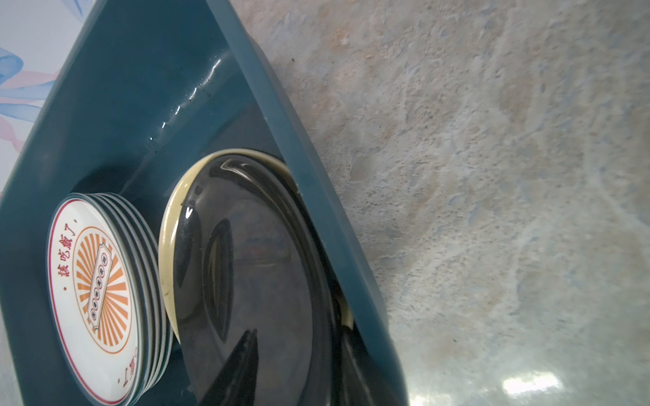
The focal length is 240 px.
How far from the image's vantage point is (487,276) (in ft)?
0.429

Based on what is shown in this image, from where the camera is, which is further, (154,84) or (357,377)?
(154,84)

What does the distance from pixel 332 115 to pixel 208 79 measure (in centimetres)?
10.4

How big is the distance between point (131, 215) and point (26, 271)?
175mm

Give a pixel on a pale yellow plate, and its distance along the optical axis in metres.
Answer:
(166, 229), 0.142 metres

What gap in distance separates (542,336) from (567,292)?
2.3 cm

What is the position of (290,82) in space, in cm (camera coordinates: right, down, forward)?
(-2.4, -7.6, 16.3)

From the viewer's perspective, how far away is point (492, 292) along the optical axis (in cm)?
13.0

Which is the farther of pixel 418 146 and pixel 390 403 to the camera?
pixel 418 146

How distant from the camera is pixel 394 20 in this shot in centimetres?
13.9

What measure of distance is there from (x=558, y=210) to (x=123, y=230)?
10.67 inches

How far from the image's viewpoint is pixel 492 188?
0.128m

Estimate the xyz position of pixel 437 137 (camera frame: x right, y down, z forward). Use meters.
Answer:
(0.059, -0.032, 0.135)

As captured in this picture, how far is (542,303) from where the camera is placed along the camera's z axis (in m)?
0.125

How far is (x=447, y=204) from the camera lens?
0.443 ft

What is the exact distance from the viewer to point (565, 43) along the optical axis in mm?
116

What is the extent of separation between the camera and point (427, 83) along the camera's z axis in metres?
0.135

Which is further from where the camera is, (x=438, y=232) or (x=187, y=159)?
(x=187, y=159)
